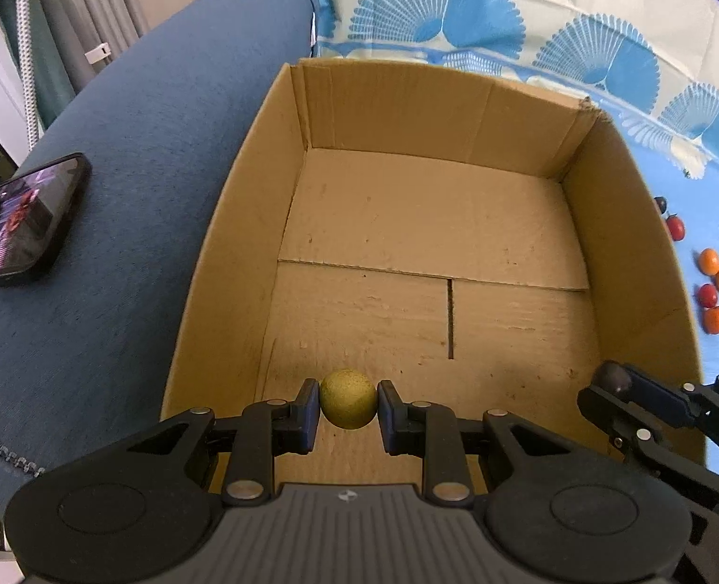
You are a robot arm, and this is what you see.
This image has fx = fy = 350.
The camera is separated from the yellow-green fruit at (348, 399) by 0.13 meters.
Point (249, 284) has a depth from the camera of 0.21 meters.
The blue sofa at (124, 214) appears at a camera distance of 0.16 meters.
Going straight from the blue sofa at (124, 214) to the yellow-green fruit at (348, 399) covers 0.15 meters.
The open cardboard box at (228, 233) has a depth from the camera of 0.18 meters.
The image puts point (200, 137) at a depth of 0.21 meters.
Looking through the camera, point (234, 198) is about 0.18 meters away.
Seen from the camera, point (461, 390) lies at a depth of 0.23 meters.
